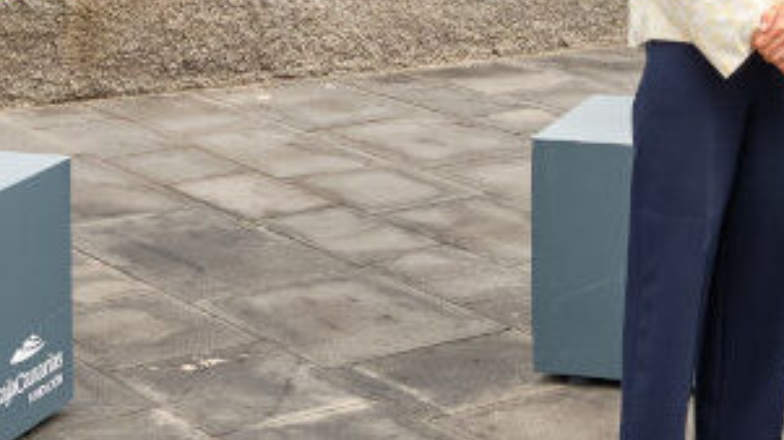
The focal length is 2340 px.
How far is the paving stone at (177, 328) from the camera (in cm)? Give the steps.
Endpoints: (77, 328), (256, 343)
Actual size ≈ 38.8 cm
Size in the image = √((256 − 77)² + (343 − 328)²) = 180 px
Distance from the camera = focal length × actual size / size in the image = 2340 × 38.8 / 180 = 504.4 cm
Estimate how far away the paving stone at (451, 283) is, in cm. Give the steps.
Endpoints: (374, 271), (529, 289)
Actual size ≈ 36.7 cm
Size in the image = √((529 − 374)² + (289 − 271)²) = 156 px
Distance from the camera = focal length × actual size / size in the image = 2340 × 36.7 / 156 = 550.5 cm
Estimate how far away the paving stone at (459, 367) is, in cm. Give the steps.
Endpoints: (355, 380), (523, 342)
Actual size ≈ 35.3 cm
Size in the image = √((523 − 355)² + (380 − 342)²) = 172 px
Distance from the camera = focal length × actual size / size in the image = 2340 × 35.3 / 172 = 480.2 cm
